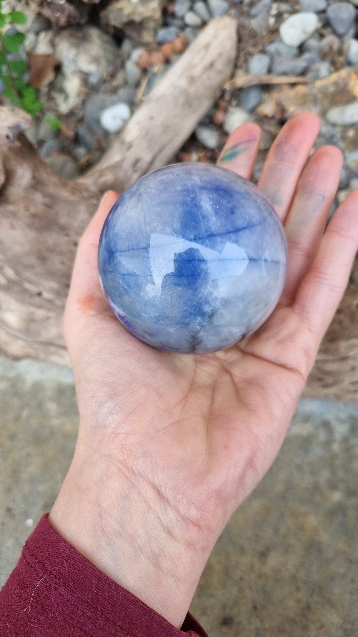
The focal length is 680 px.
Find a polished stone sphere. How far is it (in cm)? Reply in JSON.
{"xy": [192, 259], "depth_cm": 28.1}
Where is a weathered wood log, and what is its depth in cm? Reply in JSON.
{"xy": [170, 109], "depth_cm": 42.5}
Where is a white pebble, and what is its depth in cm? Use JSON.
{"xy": [298, 28], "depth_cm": 44.3}
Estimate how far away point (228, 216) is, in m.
0.29
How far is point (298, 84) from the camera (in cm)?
44.3
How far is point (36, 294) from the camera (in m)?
0.40
